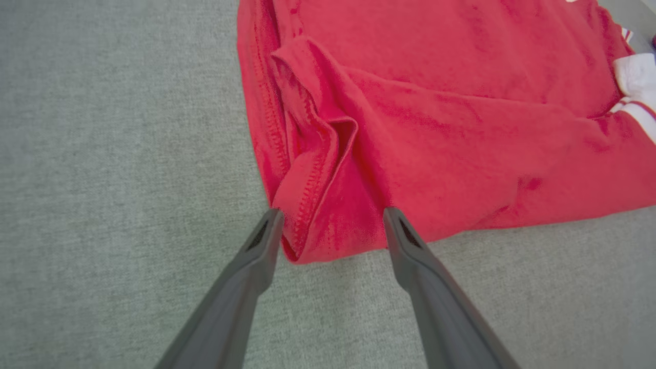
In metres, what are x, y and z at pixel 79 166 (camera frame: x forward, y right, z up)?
(0.110, -0.111, 0.005)

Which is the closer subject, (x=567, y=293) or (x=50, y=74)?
(x=50, y=74)

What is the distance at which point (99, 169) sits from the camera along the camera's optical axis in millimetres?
111

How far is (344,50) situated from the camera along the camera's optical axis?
0.151 metres

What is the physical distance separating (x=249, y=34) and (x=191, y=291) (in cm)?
13.2

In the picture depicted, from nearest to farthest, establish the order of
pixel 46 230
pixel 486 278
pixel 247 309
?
pixel 247 309 < pixel 46 230 < pixel 486 278

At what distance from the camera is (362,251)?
4.81 inches

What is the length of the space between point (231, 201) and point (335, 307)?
0.226 ft

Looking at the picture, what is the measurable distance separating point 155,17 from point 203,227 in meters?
0.128

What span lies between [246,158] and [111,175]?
0.195ft

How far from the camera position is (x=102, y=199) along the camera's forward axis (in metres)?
0.108

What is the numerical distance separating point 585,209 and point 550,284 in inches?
2.19

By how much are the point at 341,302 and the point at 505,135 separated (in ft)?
0.456

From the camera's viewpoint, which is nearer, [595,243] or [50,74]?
[50,74]

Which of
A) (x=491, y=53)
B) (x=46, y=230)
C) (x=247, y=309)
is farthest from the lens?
(x=491, y=53)

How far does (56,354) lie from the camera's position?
9.0 cm

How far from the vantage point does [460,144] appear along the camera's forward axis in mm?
146

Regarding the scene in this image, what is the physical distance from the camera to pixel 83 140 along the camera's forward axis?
0.372ft

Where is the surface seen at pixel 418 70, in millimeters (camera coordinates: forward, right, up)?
(159, 60, 68)

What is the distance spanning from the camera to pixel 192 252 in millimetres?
109

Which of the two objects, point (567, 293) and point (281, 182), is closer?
point (281, 182)

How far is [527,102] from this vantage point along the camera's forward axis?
0.544 ft

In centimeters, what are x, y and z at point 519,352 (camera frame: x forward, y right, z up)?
(13.4, 10.9, -9.8)
